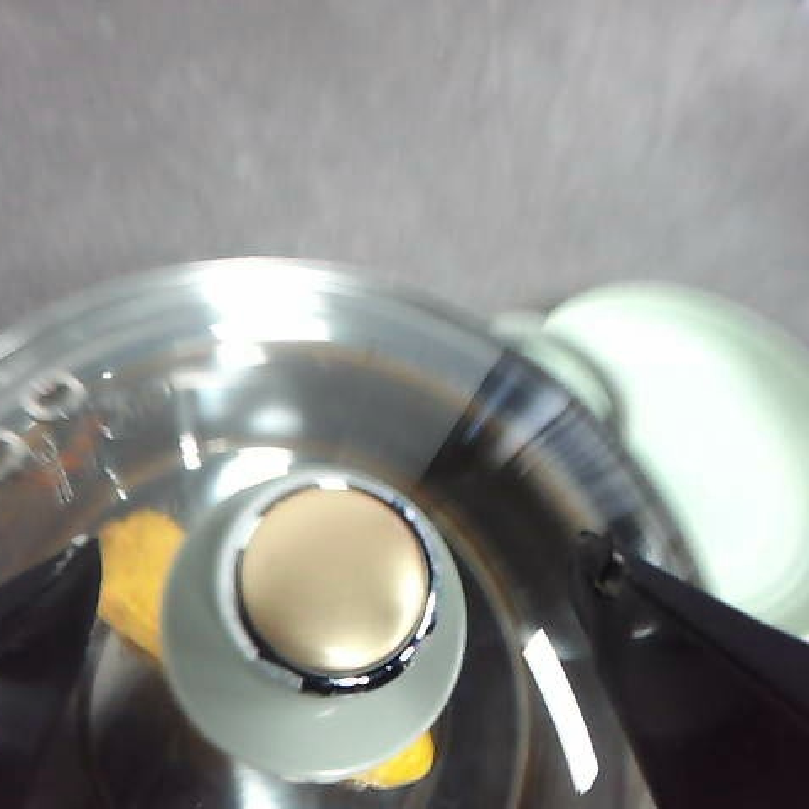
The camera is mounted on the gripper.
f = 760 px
<question>left or right to line up w/ the lid at pixel <285, 439>?</question>
<answer>left</answer>
<question>gripper pushed 2 inches where it points... still short of the lid at pixel <285, 439>? (Y/N)</question>
<answer>Y</answer>
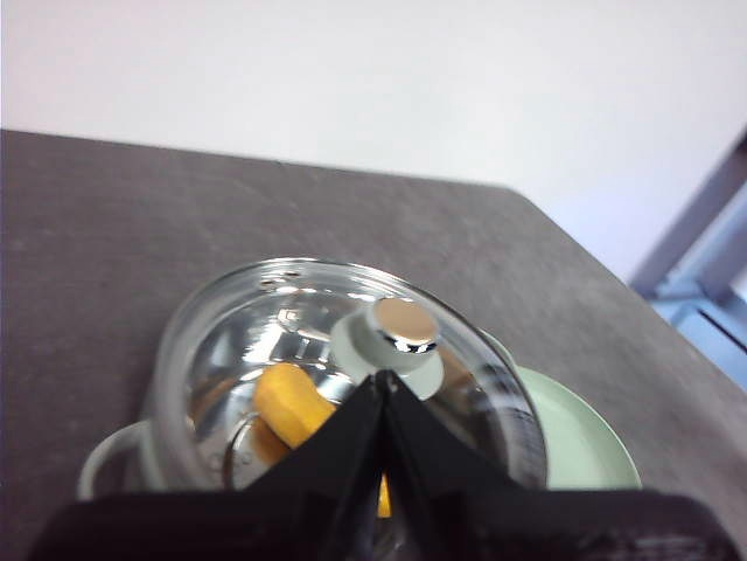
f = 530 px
<question>left or right to line up w/ the lid?</question>
<answer>left</answer>
<question>gripper pushed 9.9 inches where it points... still short of the lid? (Y/N)</question>
<answer>N</answer>
